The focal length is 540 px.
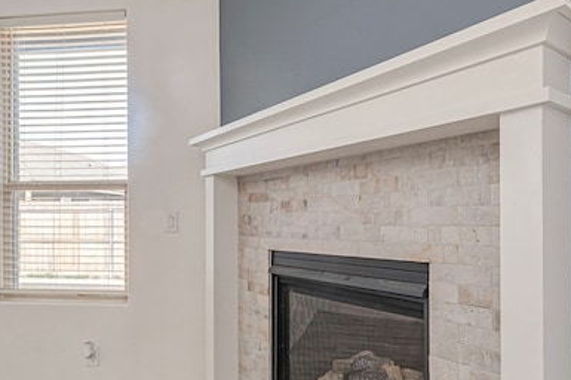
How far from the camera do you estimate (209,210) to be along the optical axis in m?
2.68

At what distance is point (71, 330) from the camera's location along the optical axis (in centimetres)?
307

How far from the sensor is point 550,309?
1084mm

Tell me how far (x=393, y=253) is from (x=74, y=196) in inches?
84.9

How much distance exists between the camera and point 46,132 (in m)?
3.20

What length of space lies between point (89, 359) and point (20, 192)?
42.2 inches

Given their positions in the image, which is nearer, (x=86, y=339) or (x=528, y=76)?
(x=528, y=76)

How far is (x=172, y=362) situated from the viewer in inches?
116

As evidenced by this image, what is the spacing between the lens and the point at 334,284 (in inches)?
77.9

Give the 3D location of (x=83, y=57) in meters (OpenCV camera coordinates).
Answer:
(-1.16, -0.76, 3.20)

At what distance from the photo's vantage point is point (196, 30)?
305 centimetres

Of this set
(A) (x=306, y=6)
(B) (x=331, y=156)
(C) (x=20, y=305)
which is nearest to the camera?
(B) (x=331, y=156)

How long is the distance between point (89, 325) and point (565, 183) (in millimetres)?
2699

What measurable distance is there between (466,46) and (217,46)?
2015 mm

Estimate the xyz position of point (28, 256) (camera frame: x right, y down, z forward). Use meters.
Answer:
(-1.52, 0.39, 3.20)

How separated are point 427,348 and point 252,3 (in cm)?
184

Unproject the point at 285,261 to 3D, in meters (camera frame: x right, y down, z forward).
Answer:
(0.00, 0.31, 2.31)

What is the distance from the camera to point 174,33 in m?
3.08

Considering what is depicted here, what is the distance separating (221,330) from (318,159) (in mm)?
1135

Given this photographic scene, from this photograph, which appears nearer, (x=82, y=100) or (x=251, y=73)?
(x=251, y=73)

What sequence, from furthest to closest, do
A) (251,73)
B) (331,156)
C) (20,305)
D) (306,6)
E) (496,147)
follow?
(20,305)
(251,73)
(306,6)
(331,156)
(496,147)

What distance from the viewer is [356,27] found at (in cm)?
186

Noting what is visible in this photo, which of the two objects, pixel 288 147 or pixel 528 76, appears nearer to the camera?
pixel 528 76
